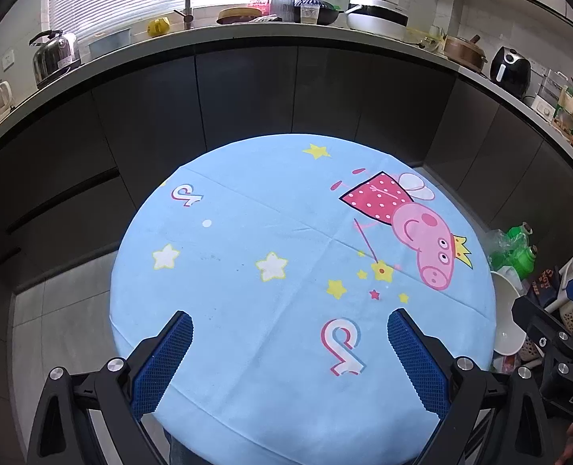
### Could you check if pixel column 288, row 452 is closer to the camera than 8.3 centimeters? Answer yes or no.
No

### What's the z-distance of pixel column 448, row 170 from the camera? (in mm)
1300 millimeters

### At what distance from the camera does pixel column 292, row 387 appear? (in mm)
198 millimeters

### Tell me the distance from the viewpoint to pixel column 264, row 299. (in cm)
25.9 centimeters

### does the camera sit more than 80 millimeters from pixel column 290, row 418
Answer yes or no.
Yes

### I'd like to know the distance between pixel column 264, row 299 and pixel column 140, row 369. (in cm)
19.8 centimeters

